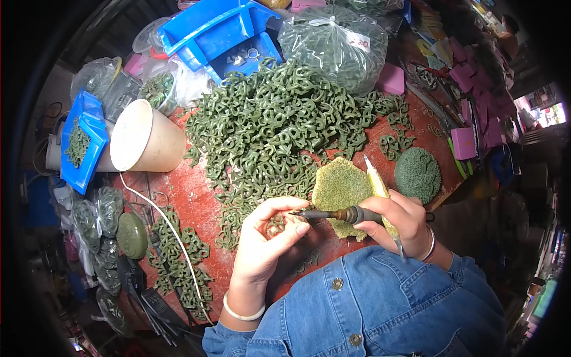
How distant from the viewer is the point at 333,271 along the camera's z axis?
0.232m

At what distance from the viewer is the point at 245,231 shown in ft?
0.742

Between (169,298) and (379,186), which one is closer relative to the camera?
(379,186)

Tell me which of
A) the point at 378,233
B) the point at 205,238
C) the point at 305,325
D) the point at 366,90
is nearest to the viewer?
the point at 305,325

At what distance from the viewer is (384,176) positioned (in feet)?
0.975

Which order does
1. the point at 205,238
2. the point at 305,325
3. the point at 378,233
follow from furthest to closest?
the point at 205,238
the point at 378,233
the point at 305,325

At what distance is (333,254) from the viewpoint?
292 mm

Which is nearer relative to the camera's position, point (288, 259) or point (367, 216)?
point (367, 216)

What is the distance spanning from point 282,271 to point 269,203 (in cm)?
14.2

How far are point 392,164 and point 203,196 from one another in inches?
13.64

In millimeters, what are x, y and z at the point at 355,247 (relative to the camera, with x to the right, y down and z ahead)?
(105, 104, 293)

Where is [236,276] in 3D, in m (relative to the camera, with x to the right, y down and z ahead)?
(-0.078, 0.120, 0.219)

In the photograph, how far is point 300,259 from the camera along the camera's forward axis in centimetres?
29.3

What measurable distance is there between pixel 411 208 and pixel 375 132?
16.6cm

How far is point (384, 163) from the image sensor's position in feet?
0.980

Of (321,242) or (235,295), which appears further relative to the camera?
(321,242)

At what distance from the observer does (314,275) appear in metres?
0.250

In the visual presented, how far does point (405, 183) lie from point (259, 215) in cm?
24.6

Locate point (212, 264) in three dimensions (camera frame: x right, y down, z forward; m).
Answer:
(-0.153, 0.143, 0.294)

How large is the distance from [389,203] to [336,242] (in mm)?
133

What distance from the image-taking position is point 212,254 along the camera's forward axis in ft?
0.970

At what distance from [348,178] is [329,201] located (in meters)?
0.044

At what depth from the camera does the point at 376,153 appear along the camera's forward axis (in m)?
0.299
